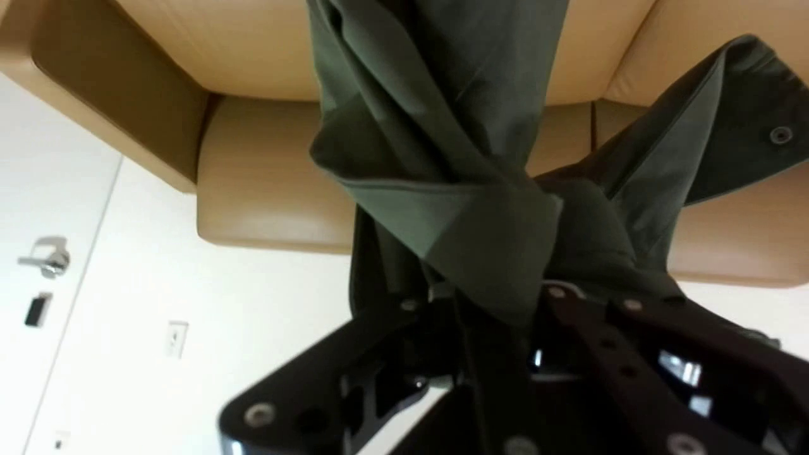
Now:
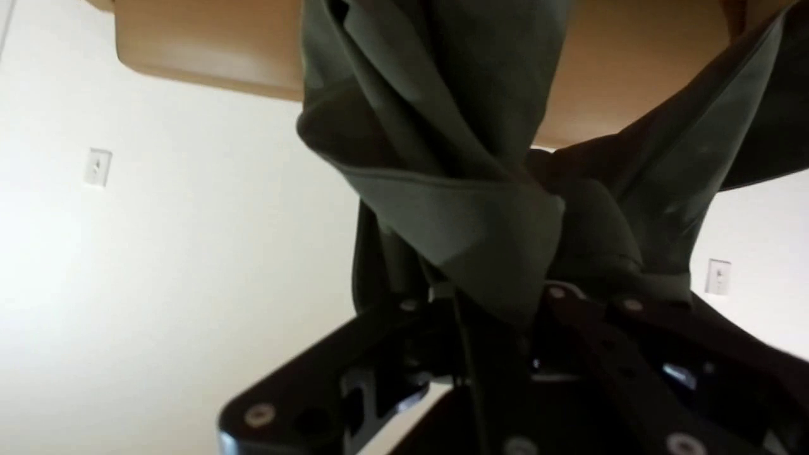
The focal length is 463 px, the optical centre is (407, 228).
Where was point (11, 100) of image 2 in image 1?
[101, 282]
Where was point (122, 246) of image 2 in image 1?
[195, 420]
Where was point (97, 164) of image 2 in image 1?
[174, 337]
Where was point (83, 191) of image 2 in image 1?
[160, 364]
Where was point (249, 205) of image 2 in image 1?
hidden
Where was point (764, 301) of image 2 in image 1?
out of view
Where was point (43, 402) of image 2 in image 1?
out of view
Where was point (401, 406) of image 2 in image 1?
moved
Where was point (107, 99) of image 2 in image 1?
[186, 272]
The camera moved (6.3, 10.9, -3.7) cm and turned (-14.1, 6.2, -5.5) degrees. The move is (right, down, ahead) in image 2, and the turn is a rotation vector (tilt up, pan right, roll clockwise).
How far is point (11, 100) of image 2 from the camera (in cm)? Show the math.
Match in image 1: (101, 282)
Lens distortion: small
With the camera's turn undone = (101, 282) rotated by (14.1, -6.2, 5.5) degrees = (21, 132)
Shift in y = 132 - 100 = 32 px
Pixels from centre = 132 - 228 = -96 px
Depth = (focal length * move down - pixels from centre * move ahead) / shift = (463 * 10.9 - (-96) * (-3.7)) / 32 = (5046.7 - 355.2) / 32 = 4691.5 / 32 = 146.6 cm
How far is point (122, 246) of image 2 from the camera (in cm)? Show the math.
Match in image 1: (195, 420)
Lens distortion: small
With the camera's turn undone = (195, 420) rotated by (14.1, -6.2, 5.5) degrees = (135, 281)
Shift in y = 281 - 246 = 35 px
Pixels from centre = 281 - 228 = 53 px
Depth = (focal length * move down - pixels from centre * move ahead) / shift = (463 * 10.9 - 53 * (-3.7)) / 35 = (5046.7 - (-196.1)) / 35 = 5242.8 / 35 = 149.8 cm
